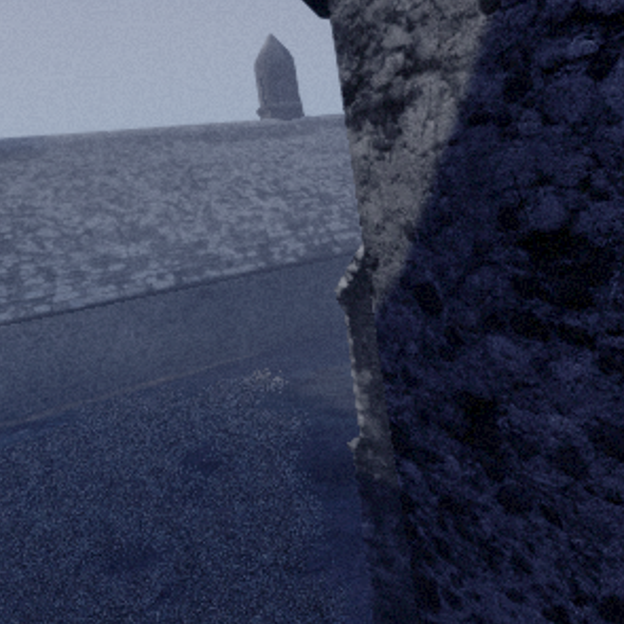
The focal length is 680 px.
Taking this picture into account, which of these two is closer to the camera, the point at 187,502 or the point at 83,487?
the point at 187,502

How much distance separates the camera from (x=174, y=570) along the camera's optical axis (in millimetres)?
10382

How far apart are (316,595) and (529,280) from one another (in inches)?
279

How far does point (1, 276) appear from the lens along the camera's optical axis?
21767 mm

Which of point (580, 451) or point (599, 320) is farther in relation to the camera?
point (580, 451)

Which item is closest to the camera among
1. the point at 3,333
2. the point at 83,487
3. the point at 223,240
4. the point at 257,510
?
the point at 257,510

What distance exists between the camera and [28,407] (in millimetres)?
21493

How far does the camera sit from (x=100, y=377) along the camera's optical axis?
881 inches

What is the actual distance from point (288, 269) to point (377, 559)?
17316 millimetres

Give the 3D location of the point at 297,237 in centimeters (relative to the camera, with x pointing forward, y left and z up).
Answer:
(2594, 53, 297)

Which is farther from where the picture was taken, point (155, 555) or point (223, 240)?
point (223, 240)

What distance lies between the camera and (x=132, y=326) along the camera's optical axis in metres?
22.7

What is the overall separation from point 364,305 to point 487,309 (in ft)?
14.4

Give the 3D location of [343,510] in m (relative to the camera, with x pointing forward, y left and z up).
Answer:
(11.87, -0.55, -3.14)

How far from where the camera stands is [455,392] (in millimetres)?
3688

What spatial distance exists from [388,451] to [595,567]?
16.1 feet

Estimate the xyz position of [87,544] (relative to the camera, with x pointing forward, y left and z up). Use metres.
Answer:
(11.70, 3.51, -3.54)

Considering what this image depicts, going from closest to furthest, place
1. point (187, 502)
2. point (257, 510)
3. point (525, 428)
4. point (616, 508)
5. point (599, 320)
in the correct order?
point (599, 320) < point (616, 508) < point (525, 428) < point (257, 510) < point (187, 502)

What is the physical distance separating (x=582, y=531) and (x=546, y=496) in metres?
0.21

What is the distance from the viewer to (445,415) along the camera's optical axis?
3.82 m

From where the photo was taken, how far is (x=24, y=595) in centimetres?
1040

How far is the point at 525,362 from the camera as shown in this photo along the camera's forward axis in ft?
10.4

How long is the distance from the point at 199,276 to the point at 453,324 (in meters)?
20.6
